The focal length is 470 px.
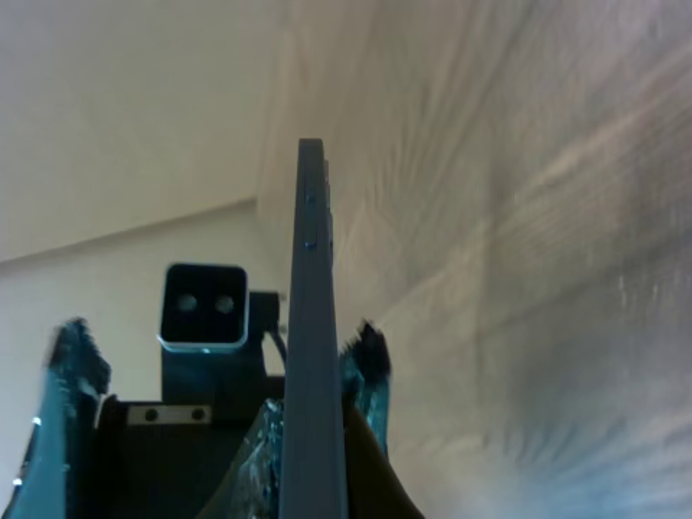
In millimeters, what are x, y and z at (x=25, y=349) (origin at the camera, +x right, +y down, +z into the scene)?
(-637, 179, 895)

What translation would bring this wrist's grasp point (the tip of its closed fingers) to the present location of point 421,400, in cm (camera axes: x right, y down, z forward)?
(9.7, 13.8, 48.5)

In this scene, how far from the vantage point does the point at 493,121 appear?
0.334 m

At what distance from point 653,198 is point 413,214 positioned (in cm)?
23.4

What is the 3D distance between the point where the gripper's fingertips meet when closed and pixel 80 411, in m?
0.103

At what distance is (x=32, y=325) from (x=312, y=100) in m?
0.743

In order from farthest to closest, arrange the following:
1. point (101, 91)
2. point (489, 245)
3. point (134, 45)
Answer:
1. point (101, 91)
2. point (134, 45)
3. point (489, 245)

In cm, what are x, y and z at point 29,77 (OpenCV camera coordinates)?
(-35.9, -20.7, 50.9)

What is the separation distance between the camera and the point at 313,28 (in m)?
0.524

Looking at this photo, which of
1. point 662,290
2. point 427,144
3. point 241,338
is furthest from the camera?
point 427,144

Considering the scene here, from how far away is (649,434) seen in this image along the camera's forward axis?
30.2cm

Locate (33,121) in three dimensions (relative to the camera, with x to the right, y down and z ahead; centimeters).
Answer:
(-39.6, -17.5, 57.2)

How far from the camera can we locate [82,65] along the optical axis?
1.719 feet

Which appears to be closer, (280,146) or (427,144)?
(427,144)

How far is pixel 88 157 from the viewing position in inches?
26.60

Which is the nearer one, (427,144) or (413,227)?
(427,144)

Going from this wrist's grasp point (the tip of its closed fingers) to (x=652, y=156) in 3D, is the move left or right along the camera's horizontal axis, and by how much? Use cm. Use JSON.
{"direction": "right", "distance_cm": 16.3}

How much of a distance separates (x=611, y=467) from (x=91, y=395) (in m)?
0.346

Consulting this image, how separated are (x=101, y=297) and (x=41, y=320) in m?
0.120

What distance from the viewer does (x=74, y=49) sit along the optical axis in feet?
1.642

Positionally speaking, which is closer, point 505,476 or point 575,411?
point 575,411

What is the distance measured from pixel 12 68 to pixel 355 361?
54.9 centimetres

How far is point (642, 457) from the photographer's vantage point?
314 mm

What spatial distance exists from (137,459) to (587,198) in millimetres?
278

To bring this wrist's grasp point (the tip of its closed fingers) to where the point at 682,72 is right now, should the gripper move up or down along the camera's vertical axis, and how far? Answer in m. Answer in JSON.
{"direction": "up", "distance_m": 0.121}

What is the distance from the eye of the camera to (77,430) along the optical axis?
0.494 feet

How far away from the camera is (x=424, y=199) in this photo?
0.440 meters
